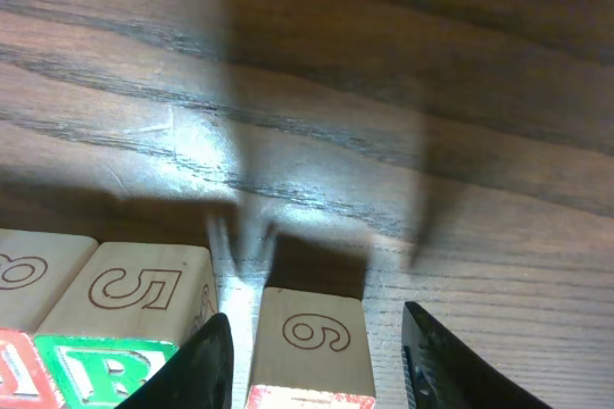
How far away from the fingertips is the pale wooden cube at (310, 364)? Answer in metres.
0.008 m.
